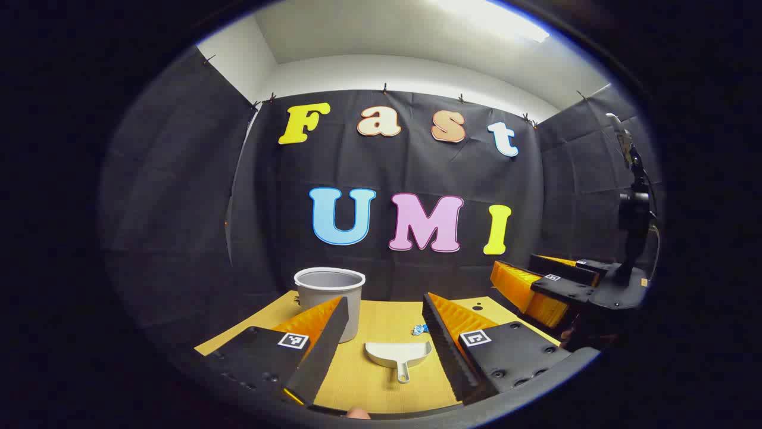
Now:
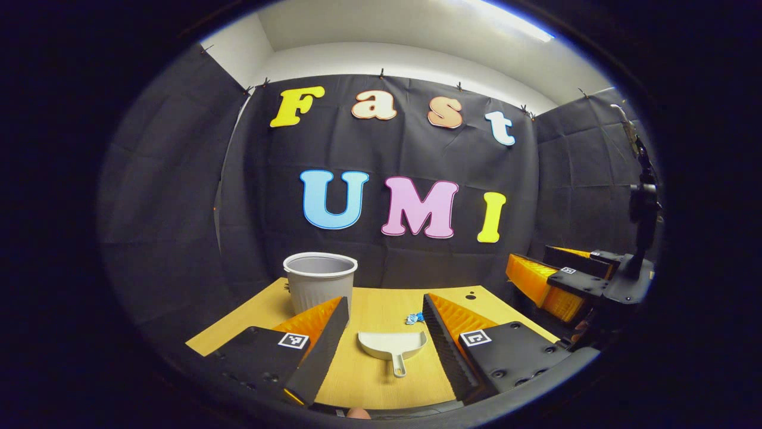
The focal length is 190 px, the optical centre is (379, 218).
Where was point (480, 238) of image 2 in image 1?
[486, 251]
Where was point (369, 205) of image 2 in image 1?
[377, 221]
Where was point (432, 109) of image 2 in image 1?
[435, 124]
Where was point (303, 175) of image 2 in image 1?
[312, 192]
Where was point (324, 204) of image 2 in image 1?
[332, 220]
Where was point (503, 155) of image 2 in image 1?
[506, 166]
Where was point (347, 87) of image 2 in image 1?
[352, 103]
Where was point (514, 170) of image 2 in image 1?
[518, 181]
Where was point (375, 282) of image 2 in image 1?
[383, 295]
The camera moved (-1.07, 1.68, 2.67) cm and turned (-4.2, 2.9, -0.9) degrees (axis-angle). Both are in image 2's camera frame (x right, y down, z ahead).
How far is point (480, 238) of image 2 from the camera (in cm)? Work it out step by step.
Same point in image 1: (486, 251)
Lens distortion: too large to triangulate
Estimated depth ≈ 83.3 cm
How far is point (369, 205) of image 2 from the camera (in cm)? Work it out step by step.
Same point in image 1: (377, 221)
Lens distortion: small
Corrected for the turn = (377, 221) rotated by (4.2, -2.9, 0.9) degrees = (367, 207)
Shift in x = 367 − 369 = -2 px, too small to triangulate
Estimated depth ≈ 83.2 cm
